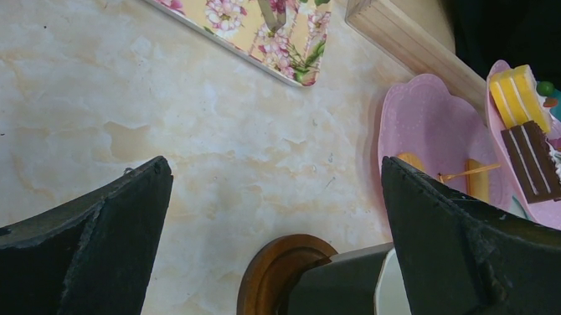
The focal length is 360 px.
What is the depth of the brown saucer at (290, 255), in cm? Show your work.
Real span ≈ 3.8 cm
Opposite edges: (254, 256), (290, 287)
Span in pixels = √((290 − 254)² + (287 − 256)²) = 48 px
Depth = focal length × real span / span in pixels = 360 × 3.8 / 48 = 28.5 cm
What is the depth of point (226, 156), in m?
0.296
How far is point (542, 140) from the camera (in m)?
0.321
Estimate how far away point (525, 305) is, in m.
0.064
